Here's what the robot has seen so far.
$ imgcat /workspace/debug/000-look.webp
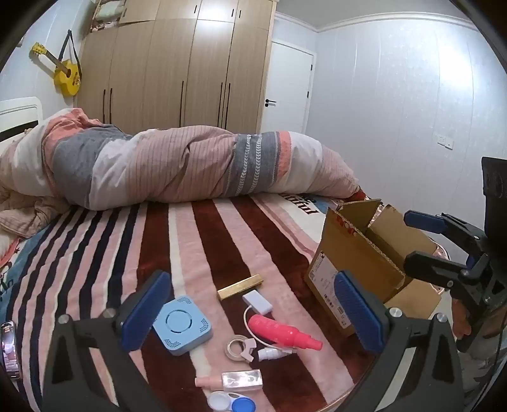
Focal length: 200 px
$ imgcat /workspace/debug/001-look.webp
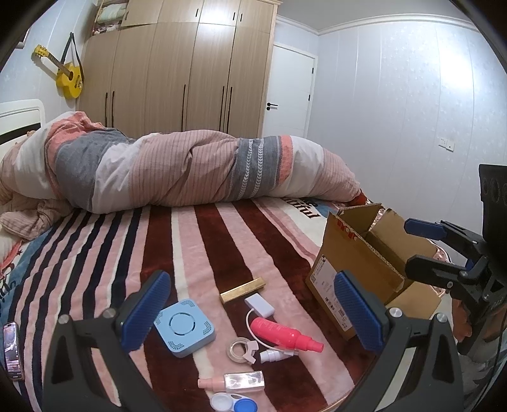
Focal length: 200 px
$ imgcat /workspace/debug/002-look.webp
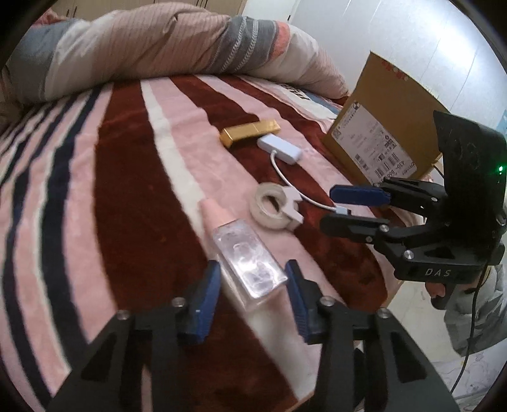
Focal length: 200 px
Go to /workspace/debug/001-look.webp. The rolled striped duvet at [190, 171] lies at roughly 55.1 centimetres from the camera.
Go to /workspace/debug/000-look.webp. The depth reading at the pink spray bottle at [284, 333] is 23.1 centimetres.
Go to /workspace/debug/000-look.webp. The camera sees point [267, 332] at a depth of 24.3 centimetres.
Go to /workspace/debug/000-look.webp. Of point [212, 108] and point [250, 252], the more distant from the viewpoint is point [212, 108].
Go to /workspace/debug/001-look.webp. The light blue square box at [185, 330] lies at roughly 23.7 centimetres from the camera.
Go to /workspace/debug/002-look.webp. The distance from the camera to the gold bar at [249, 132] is 22.3 centimetres.
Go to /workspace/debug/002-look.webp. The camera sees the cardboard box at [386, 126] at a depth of 18.8 centimetres.
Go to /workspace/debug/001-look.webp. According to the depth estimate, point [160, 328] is 22.9 centimetres from the camera.
